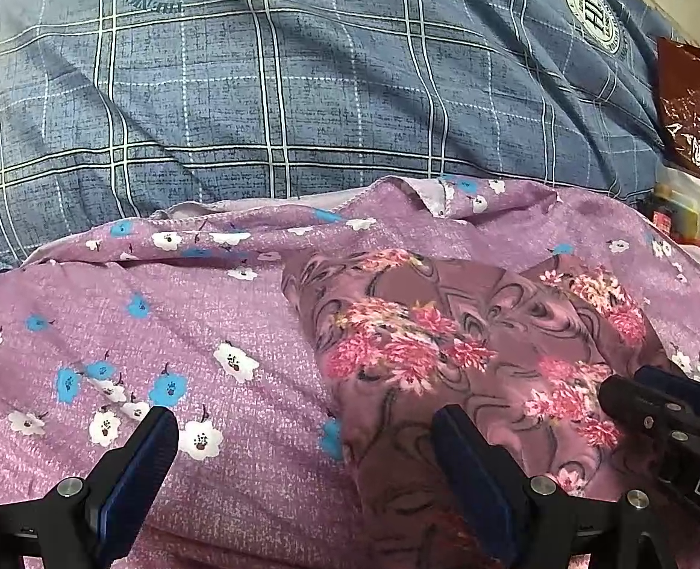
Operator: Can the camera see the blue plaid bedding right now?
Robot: yes
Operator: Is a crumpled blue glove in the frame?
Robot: no
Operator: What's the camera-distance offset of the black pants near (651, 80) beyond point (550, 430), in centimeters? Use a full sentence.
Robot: I can't see the black pants here.
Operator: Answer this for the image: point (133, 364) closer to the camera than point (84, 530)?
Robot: no
